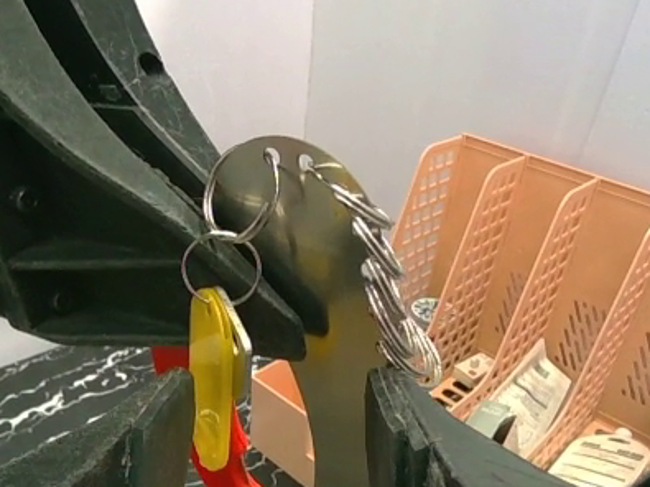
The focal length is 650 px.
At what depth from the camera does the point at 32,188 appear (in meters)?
0.166

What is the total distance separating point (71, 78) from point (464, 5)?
67.6 cm

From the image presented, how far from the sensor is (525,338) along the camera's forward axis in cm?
69.5

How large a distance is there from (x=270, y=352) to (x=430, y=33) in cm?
71.1

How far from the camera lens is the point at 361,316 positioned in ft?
0.490

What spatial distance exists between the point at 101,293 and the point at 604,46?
2.061 ft

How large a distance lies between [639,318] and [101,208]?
638 millimetres

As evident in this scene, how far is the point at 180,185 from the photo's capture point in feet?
0.524

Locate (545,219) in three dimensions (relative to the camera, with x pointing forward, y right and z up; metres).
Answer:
(0.709, 0.238, 0.025)

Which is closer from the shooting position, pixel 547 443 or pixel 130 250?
pixel 130 250

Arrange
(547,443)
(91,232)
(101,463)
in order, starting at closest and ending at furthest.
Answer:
(101,463) < (91,232) < (547,443)

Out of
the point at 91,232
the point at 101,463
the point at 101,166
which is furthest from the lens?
the point at 91,232

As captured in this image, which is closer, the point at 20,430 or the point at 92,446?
the point at 92,446

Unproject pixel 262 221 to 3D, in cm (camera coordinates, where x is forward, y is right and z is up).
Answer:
(14.9, -1.4, 0.5)

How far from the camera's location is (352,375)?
157 mm

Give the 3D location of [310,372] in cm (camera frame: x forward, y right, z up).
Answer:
(16.4, -0.4, -3.3)

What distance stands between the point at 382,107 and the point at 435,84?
0.088 metres

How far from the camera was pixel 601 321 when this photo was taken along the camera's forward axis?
0.697m

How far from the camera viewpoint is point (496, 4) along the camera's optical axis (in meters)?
0.733

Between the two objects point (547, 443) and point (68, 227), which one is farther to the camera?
point (547, 443)

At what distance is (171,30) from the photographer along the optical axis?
2.564 feet

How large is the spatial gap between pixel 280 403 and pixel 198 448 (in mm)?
443

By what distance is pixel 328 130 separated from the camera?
95.4 cm
